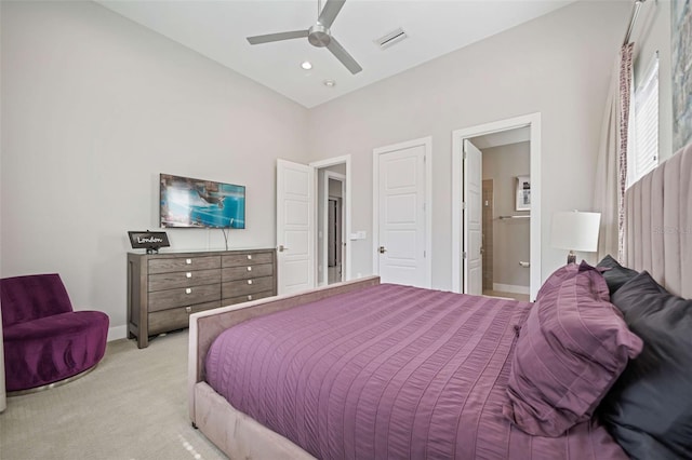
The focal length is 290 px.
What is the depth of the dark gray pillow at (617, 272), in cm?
136.4
